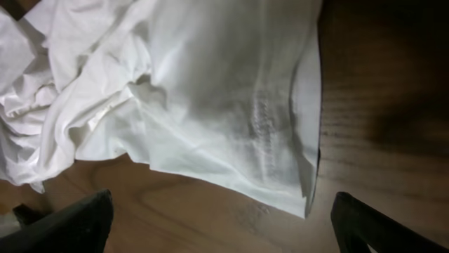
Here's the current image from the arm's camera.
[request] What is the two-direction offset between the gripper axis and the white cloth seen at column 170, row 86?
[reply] It's 3.0 cm to the left and 3.7 cm up in the gripper's frame.
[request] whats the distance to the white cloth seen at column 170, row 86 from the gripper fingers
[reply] Close to 7.4 cm.
